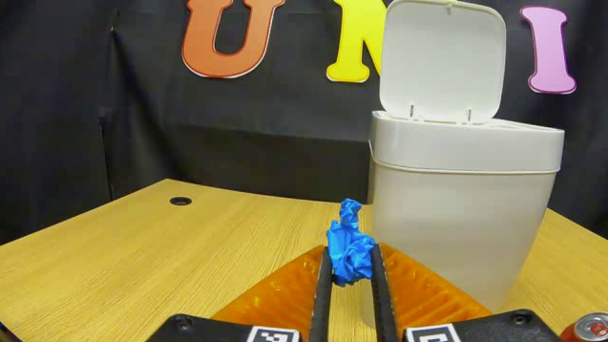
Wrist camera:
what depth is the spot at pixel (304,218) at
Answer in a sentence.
The spot at pixel (304,218) appears at a camera distance of 0.649m.
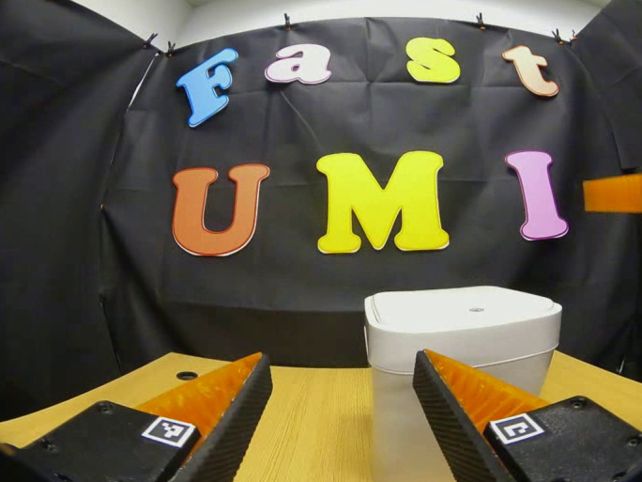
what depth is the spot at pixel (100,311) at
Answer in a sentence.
The spot at pixel (100,311) appears at a camera distance of 0.719m.
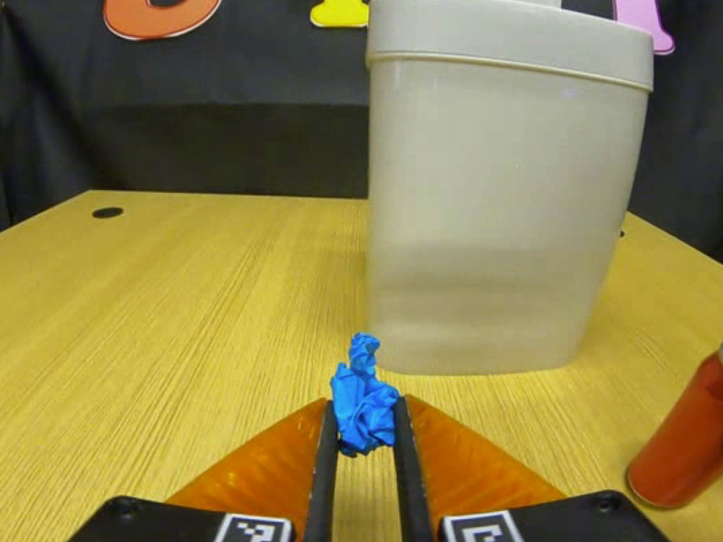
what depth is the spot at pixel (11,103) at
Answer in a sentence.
The spot at pixel (11,103) appears at a camera distance of 0.605m.
